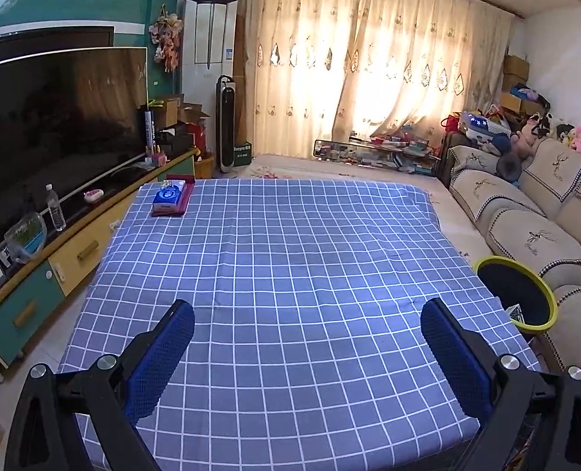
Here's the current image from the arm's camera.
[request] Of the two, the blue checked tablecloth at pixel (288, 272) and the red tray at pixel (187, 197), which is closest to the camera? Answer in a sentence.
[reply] The blue checked tablecloth is closest.
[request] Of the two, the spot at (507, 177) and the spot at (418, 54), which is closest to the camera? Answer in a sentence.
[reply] The spot at (507, 177) is closest.
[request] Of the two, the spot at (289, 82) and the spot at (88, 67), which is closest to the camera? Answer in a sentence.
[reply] The spot at (88, 67) is closest.
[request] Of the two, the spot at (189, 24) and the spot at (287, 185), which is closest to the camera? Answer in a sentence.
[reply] The spot at (287, 185) is closest.
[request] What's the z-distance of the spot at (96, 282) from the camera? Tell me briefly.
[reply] Approximately 33 centimetres.
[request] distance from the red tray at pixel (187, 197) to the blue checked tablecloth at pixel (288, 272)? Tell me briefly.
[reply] Roughly 29 centimetres.
